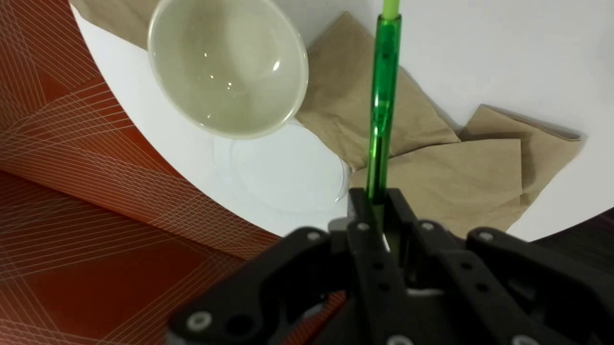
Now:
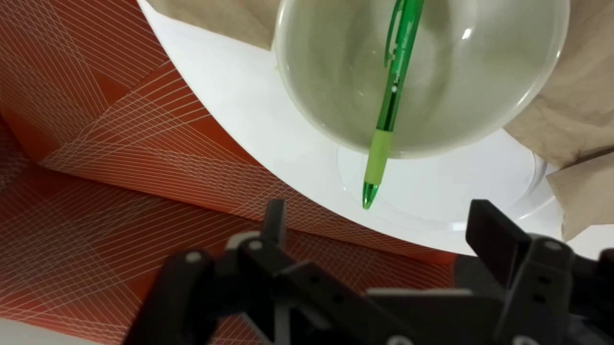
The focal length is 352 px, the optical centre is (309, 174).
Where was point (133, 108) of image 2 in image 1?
[69, 108]
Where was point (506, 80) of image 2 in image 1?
[290, 91]
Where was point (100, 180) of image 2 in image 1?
[22, 175]
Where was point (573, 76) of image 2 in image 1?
[352, 104]
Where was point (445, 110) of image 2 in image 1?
[264, 109]
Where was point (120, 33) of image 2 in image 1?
[69, 41]
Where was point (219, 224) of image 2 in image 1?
[134, 233]
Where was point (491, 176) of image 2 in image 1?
[318, 174]
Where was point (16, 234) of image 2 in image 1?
out of view
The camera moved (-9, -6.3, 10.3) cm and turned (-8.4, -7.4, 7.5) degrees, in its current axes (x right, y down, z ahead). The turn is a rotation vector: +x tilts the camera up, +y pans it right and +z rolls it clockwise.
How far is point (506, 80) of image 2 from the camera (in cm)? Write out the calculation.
Same point in image 1: (290, 91)
Lens distortion: small
Corrected for the turn = (290, 91) rotated by (8.4, 7.4, -7.5) degrees = (321, 35)
Disparity in x = 321 − 506 = -185 px
Pixels from centre = 321 − 309 = 12 px
Depth = (focal length × move right − pixels from centre × move ahead) / disparity = (352 × (-9) − 12 × 10.3) / (-185) = (-3168 − 123.6) / (-185) = -3291.6 / (-185) = 17.8 cm
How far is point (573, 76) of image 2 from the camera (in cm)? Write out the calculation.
Same point in image 1: (352, 104)
Lens distortion: small
Corrected for the turn = (352, 104) rotated by (8.4, 7.4, -7.5) degrees = (388, 37)
Disparity in x = 388 − 573 = -185 px
Pixels from centre = 388 − 309 = 79 px
Depth = (focal length × move right − pixels from centre × move ahead) / disparity = (352 × (-9) − 79 × 10.3) / (-185) = (-3168 − 813.7) / (-185) = -3981.7 / (-185) = 21.5 cm
